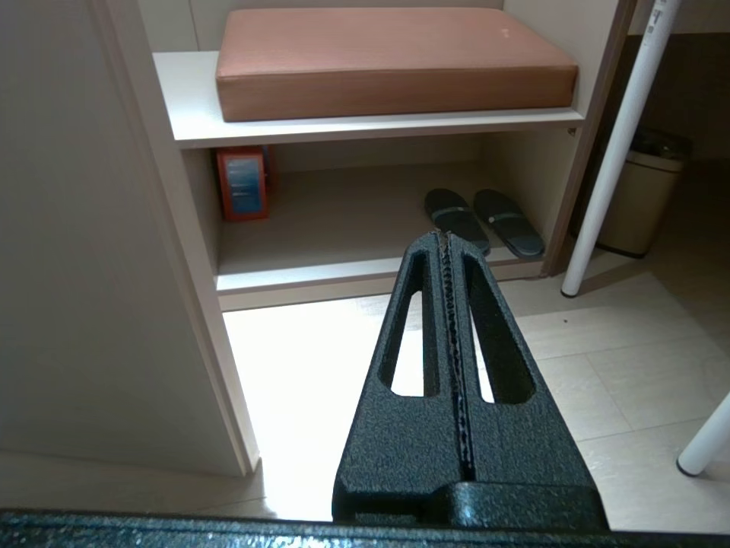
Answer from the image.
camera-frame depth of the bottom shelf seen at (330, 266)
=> 119.7 centimetres
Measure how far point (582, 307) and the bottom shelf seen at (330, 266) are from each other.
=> 61.8 centimetres
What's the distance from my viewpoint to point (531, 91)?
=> 98.2 centimetres
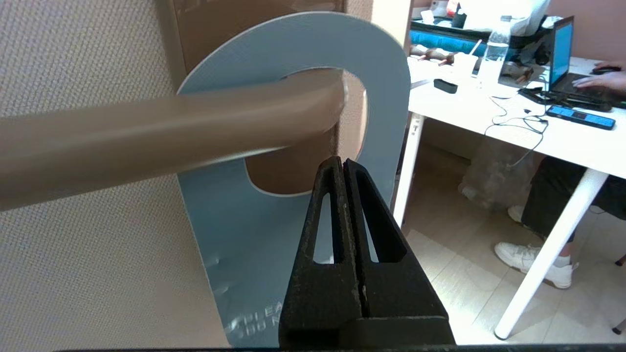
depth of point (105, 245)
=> 14.9 centimetres
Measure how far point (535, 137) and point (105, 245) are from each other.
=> 89.6 centimetres
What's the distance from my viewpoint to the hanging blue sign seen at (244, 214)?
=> 12.6 centimetres
